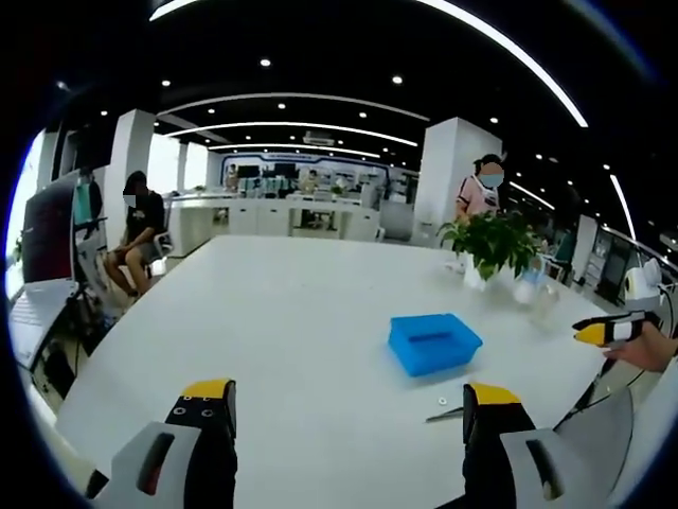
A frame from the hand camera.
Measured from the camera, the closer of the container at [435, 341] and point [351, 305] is the container at [435, 341].
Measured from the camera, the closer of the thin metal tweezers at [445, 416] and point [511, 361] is the thin metal tweezers at [445, 416].
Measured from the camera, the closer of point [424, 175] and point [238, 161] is point [424, 175].
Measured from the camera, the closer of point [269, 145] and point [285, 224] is point [285, 224].
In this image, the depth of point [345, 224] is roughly 2.97 m.
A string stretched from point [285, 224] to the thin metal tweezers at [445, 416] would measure 2.55 m.
